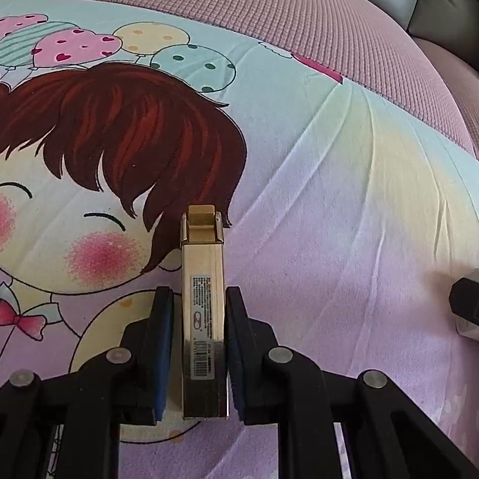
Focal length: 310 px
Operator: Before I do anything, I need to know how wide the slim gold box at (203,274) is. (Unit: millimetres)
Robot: approx. 15mm
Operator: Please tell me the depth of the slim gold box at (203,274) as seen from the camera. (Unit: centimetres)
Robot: approx. 11cm
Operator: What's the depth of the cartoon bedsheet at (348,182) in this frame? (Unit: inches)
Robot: approx. 7in
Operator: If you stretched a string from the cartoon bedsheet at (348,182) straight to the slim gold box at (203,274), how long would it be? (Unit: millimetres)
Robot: approx. 111mm
